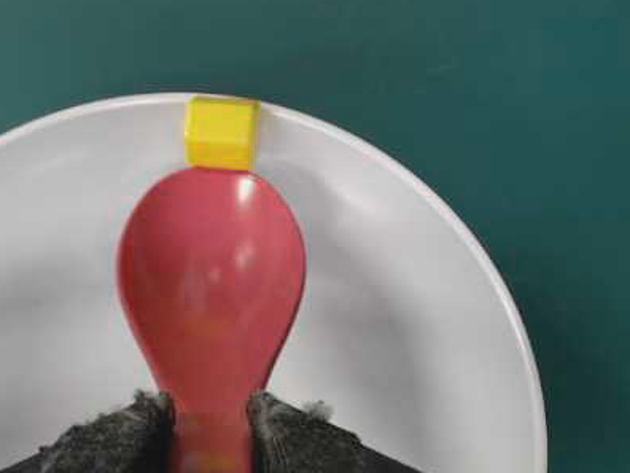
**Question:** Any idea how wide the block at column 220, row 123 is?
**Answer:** 0.6 inches.

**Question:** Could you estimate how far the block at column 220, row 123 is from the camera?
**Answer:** 8.1 inches.

